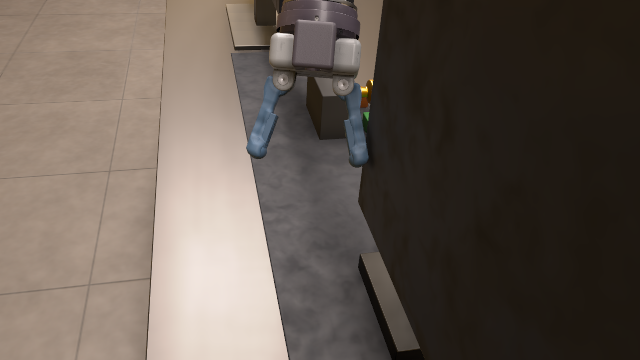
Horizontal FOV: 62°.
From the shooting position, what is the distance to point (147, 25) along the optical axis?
3.34 m

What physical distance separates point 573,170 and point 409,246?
0.18 metres

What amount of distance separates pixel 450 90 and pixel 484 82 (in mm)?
37

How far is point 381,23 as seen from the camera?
39.6 cm

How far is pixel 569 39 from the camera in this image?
0.643ft

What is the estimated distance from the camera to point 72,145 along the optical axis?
2.21 meters

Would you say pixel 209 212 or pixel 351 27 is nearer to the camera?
pixel 351 27

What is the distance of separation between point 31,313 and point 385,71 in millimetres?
1485

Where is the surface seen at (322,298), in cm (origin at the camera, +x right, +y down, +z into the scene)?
(0.3, 14.3, 64.6)

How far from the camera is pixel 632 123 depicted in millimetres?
170

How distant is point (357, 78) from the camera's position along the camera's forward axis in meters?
1.16

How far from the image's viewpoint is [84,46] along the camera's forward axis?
302.4cm

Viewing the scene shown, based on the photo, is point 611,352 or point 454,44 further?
point 454,44

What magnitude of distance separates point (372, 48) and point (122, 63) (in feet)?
6.53

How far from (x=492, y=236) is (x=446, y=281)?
6.6cm

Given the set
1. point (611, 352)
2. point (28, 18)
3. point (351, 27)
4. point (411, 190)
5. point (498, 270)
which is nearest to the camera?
point (611, 352)

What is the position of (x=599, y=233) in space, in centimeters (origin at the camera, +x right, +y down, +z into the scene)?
(9.8, 1.9, 18.9)

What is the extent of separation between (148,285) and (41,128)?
1103mm

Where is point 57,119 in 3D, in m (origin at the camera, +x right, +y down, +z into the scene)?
(-1.162, -0.268, 2.369)

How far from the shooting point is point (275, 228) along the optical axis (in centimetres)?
74.4

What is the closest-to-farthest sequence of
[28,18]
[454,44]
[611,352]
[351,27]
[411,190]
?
[611,352]
[454,44]
[411,190]
[351,27]
[28,18]

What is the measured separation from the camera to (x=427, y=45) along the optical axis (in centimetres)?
31.9
